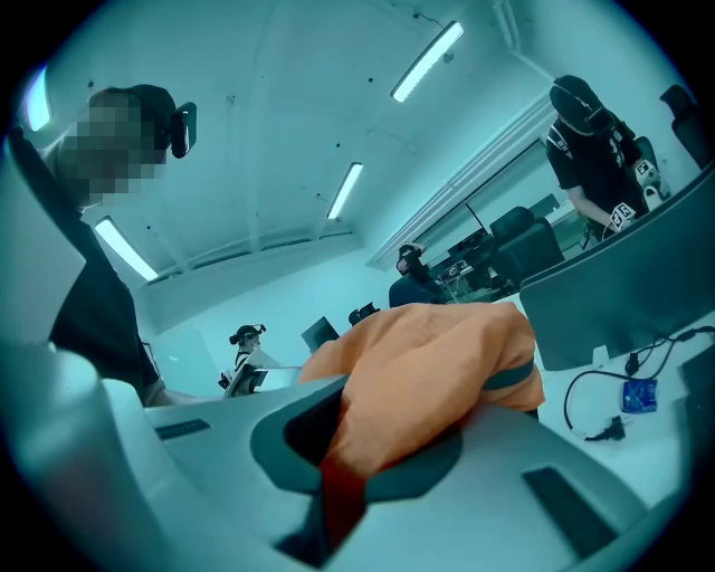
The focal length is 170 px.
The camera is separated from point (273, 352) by 2.49 m.
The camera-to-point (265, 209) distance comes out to 2.53 m.
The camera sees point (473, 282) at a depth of 2.51 m.
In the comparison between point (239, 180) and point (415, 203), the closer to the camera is point (239, 180).
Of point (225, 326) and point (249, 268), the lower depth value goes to point (225, 326).
